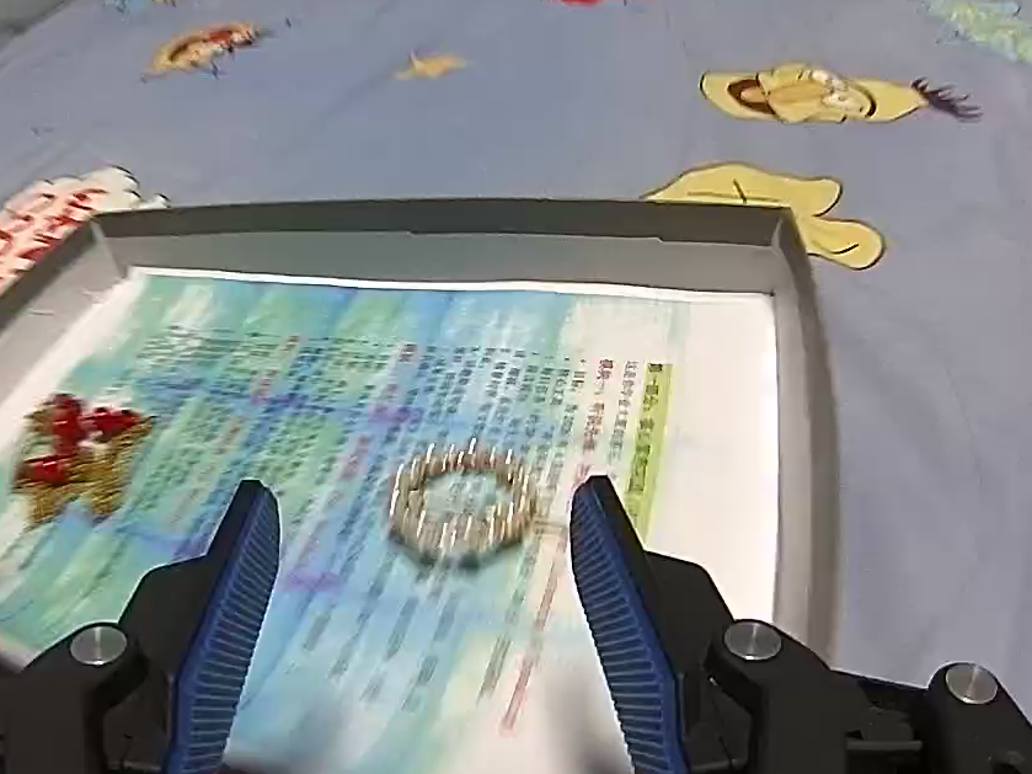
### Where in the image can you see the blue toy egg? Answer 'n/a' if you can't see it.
n/a

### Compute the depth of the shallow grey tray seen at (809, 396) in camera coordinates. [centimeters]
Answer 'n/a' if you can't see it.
17.0

